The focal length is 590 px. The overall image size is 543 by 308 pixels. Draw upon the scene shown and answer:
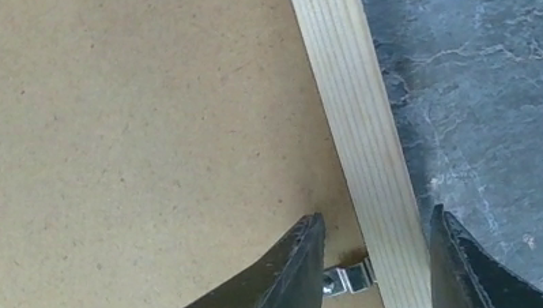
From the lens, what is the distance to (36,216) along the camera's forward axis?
0.169 metres

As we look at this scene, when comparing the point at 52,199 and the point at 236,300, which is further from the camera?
the point at 52,199

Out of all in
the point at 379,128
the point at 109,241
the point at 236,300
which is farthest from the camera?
the point at 109,241

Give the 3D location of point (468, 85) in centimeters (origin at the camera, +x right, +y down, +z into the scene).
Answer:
(5.3, -1.9, 15.2)

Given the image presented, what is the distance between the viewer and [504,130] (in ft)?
0.503

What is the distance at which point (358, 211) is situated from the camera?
15.2cm

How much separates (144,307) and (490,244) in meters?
0.098

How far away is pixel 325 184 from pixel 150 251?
0.051 metres

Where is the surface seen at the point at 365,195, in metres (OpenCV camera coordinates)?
(0.025, 0.011, 0.151)

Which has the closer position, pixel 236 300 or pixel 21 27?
pixel 236 300

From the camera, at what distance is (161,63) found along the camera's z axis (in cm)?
15.4

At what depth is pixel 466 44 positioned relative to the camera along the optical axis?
0.492 feet

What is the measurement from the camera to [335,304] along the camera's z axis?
6.40 inches

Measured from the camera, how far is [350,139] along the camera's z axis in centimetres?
14.8

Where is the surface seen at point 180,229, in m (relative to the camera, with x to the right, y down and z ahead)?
(-0.023, 0.020, 0.165)

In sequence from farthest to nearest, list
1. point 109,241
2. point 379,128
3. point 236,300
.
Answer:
point 109,241
point 379,128
point 236,300

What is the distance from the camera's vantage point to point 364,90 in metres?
0.145

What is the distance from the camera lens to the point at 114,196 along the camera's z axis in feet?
0.538

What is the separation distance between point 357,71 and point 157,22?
5.1 cm

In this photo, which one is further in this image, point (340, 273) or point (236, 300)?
point (340, 273)

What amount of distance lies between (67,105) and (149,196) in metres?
0.030

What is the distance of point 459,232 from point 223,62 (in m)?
0.072
